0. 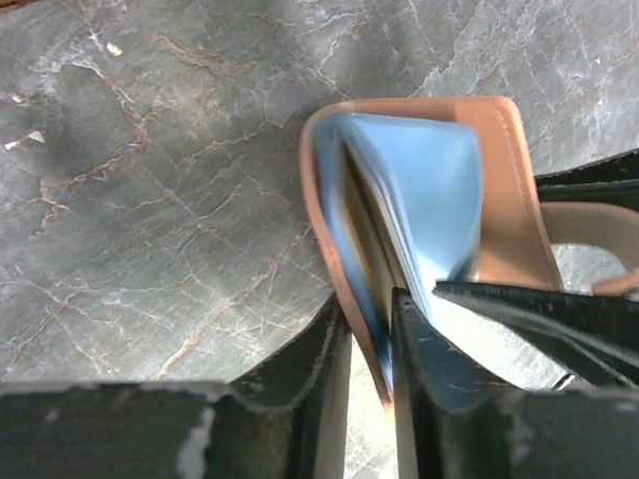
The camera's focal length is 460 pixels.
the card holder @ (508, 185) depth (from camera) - 12.9 cm
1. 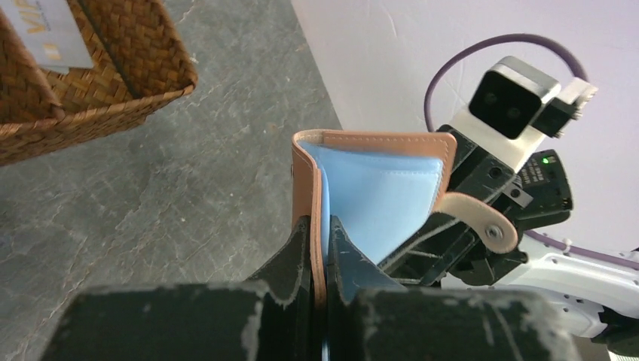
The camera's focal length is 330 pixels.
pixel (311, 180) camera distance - 12.6 cm
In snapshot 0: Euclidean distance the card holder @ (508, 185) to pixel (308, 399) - 9.4 cm
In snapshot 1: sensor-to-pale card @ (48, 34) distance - 23.7 cm
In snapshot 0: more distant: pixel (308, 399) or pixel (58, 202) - Pixel (58, 202)
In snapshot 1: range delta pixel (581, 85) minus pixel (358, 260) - 12.5 cm
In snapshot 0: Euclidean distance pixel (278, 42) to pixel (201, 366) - 11.9 cm
